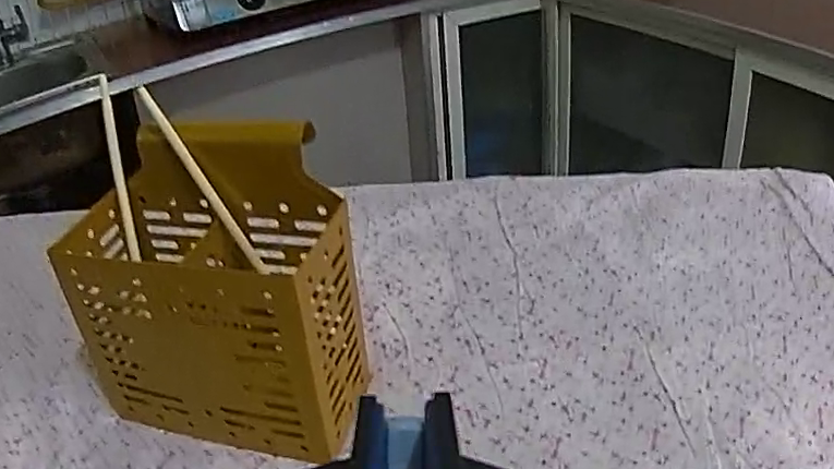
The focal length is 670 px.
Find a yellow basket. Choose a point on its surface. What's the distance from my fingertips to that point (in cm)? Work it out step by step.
Where the fingertips would meet: pixel (405, 424), depth: about 12.9 cm
Yellow basket: pixel (201, 346), depth: about 34.0 cm
Forward = object depth - fingertip depth = 34.0 - 12.9 = 21.1 cm
Right of the fingertips: about -10.6 cm
Down from the fingertips: about 2.0 cm
Total distance = sqrt(forward^2 + right^2 + down^2) = sqrt(21.1^2 + (-10.6)^2 + 2.0^2) = 23.7 cm
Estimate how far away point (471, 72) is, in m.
1.460
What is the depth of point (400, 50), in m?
1.403
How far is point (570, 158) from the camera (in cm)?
164.2
